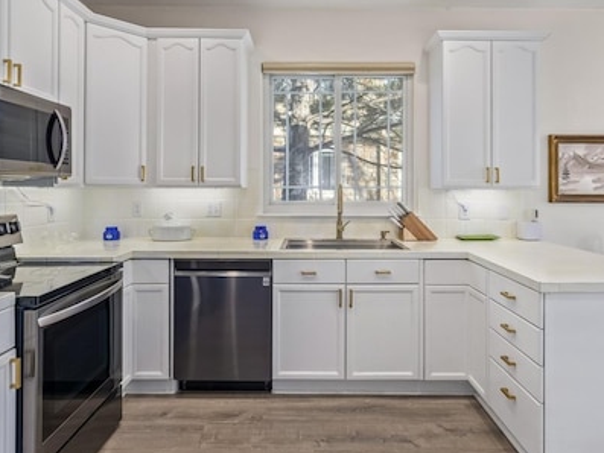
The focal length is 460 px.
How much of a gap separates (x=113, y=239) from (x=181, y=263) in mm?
631

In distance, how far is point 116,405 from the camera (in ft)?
8.11

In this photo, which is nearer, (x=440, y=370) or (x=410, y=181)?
(x=440, y=370)

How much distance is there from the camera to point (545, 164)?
335 cm

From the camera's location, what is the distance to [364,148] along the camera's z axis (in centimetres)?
342

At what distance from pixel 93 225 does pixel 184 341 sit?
1.21 metres

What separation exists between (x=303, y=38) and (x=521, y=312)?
2.35 m

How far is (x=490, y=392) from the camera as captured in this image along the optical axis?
246 centimetres

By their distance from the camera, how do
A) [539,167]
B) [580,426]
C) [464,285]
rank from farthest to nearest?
[539,167]
[464,285]
[580,426]

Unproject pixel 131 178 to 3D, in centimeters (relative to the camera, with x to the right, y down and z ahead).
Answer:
(-109, -32, 298)

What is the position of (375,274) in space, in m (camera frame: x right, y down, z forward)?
(0.44, 0.28, 2.78)

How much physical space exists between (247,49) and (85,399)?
2320mm

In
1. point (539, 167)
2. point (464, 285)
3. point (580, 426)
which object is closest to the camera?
point (580, 426)

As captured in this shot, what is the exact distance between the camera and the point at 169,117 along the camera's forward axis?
3.01 metres

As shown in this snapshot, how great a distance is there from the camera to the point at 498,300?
7.61ft

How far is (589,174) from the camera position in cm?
332

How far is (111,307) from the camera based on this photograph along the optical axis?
2.35 metres

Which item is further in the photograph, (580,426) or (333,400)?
(333,400)

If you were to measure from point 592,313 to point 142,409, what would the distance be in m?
2.33

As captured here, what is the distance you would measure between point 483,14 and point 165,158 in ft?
8.22

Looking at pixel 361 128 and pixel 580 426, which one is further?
pixel 361 128

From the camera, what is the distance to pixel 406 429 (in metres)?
2.48

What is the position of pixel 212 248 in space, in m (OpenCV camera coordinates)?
(-0.54, 0.13, 2.83)
